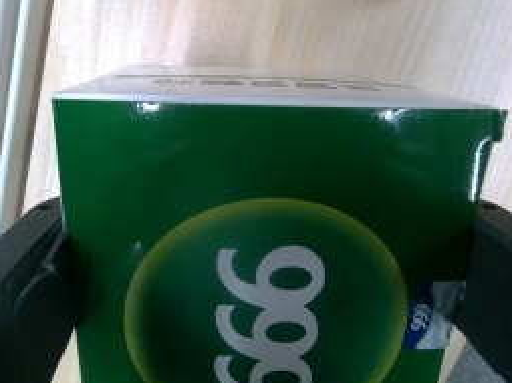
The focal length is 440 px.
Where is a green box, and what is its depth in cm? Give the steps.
Location: (271, 192)
Opposite edges: (75, 247), (468, 247)
Apparent size = 468 − 75 = 393 px
Actual size ≈ 7.1 cm
Distance = focal length × actual size / apparent size = 440 × 7.1 / 393 = 7.9 cm
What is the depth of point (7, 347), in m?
0.063
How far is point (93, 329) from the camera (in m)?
0.083
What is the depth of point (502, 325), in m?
0.074
